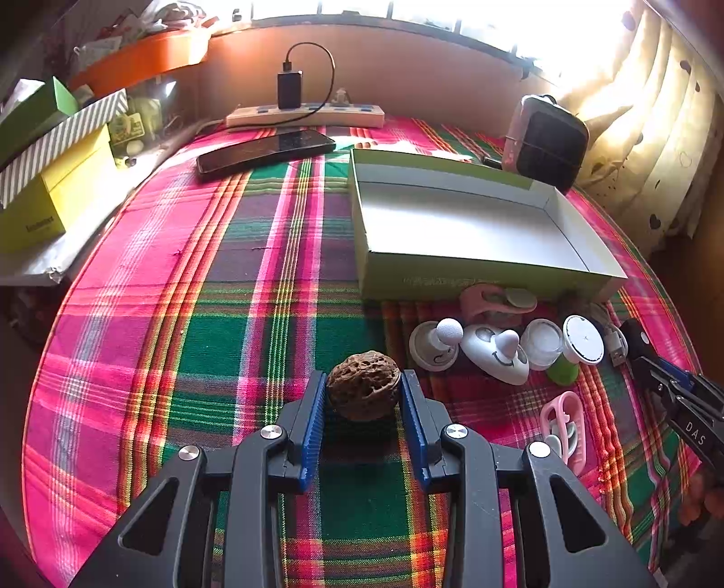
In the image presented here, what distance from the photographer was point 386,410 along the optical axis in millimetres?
106

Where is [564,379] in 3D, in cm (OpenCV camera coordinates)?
(12.5, 4.4, 13.5)

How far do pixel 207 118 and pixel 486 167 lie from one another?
1.848 feet

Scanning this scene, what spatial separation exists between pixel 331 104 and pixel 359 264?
379 millimetres

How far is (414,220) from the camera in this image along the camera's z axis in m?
0.21

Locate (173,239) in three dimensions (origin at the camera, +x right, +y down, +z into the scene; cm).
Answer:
(-14.9, -5.4, 18.0)

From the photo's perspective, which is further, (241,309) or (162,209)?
(162,209)

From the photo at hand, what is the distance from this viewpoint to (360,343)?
14.4cm

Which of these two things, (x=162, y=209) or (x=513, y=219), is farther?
(x=513, y=219)

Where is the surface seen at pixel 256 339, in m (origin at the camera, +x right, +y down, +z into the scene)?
(-0.055, 0.017, 0.139)

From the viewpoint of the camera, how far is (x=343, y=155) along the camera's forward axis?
28.5 cm

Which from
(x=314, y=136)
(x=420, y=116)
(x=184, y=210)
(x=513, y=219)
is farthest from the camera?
(x=420, y=116)

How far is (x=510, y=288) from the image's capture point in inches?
5.87

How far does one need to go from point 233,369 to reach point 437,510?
11.8 centimetres

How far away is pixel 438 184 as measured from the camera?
0.812ft

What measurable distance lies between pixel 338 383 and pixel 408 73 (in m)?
0.59

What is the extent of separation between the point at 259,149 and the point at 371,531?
346mm

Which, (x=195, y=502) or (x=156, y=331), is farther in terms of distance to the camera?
(x=156, y=331)

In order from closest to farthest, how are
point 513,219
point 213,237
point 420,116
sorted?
point 213,237 → point 513,219 → point 420,116

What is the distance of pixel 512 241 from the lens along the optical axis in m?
0.22

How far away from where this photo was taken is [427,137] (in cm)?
37.6

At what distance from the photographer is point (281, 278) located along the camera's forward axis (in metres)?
0.17

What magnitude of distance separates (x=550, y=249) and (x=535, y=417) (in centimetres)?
17.3
